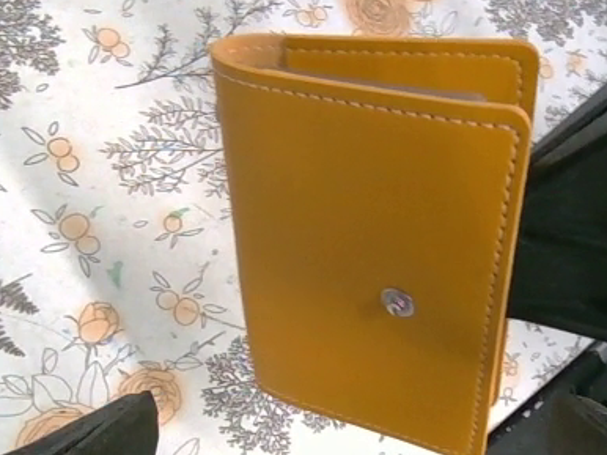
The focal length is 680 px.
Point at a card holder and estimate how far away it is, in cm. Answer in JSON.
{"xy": [370, 225], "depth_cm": 14.6}
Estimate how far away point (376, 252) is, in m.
0.149
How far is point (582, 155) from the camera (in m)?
0.147
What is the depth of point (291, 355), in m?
0.180
